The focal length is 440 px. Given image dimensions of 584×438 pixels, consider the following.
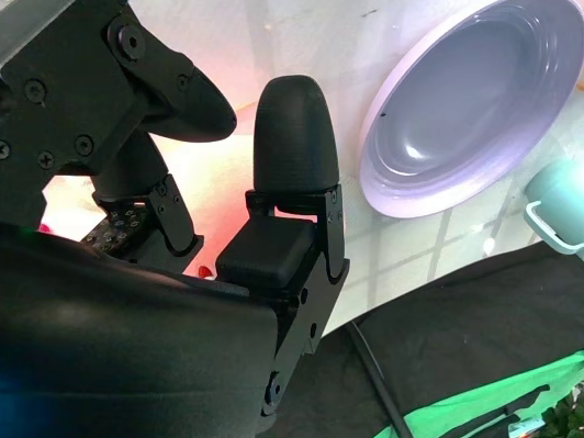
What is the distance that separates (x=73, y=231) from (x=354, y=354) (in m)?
0.643

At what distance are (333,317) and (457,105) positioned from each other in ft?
0.963

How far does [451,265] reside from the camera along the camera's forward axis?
0.557 meters

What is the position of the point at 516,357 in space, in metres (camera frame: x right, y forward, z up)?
(0.435, 0.840, -0.268)

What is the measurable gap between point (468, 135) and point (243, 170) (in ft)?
0.661

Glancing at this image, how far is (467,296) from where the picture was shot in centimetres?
88.5

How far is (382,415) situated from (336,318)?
0.330m

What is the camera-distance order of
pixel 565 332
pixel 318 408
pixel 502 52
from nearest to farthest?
pixel 502 52, pixel 318 408, pixel 565 332

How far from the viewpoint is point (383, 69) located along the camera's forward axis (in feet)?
0.961

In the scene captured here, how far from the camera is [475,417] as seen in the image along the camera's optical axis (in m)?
0.953

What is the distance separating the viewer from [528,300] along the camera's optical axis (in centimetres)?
89.7

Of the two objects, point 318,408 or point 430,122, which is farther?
point 318,408

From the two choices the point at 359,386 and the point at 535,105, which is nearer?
the point at 535,105

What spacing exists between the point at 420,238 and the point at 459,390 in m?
0.467

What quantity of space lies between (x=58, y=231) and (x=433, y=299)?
2.485ft

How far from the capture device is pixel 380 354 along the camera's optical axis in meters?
0.807

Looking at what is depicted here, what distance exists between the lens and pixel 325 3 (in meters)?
0.242

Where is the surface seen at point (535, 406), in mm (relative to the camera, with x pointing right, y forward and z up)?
(646, 1152, -499)

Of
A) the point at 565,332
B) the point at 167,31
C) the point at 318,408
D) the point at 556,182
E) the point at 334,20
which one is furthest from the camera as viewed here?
the point at 565,332

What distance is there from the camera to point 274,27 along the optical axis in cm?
23.9

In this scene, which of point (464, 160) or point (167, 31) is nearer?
point (167, 31)

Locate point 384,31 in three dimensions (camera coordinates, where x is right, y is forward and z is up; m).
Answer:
(0.059, 0.272, 0.119)

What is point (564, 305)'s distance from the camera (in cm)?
89.9
